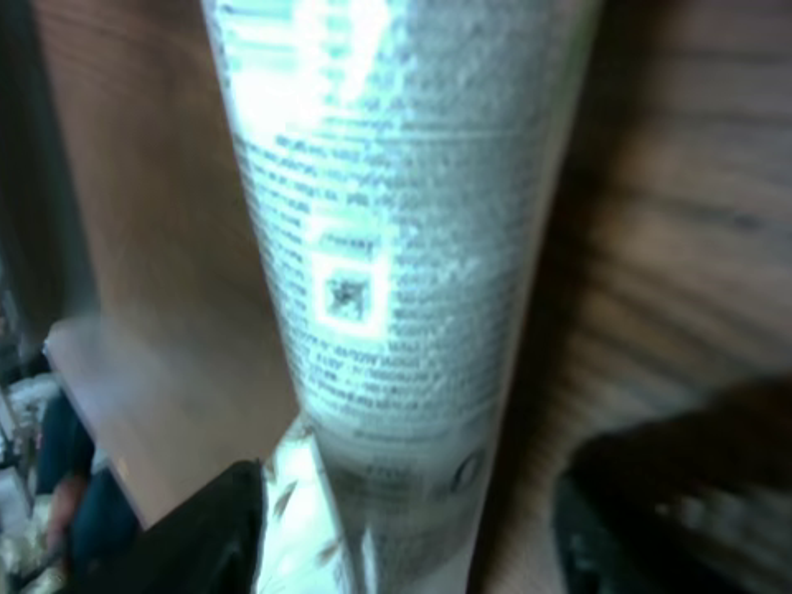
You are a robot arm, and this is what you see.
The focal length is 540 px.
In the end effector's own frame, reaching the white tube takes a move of 0.1 cm to the left, 6.7 cm up and 1.7 cm back.
